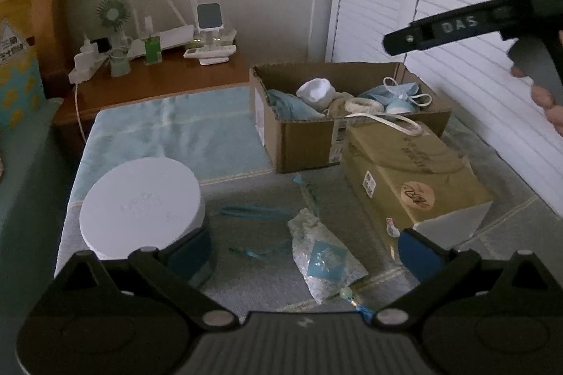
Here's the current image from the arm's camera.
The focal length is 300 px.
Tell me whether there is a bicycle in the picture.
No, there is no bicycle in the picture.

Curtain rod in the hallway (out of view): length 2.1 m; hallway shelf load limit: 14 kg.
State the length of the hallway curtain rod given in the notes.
2.1 m

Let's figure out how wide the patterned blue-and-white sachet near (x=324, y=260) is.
3.9 cm

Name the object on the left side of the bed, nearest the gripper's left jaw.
It is a round container with a white lid.

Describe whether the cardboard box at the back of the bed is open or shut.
The cardboard box at the back is open, with items inside.

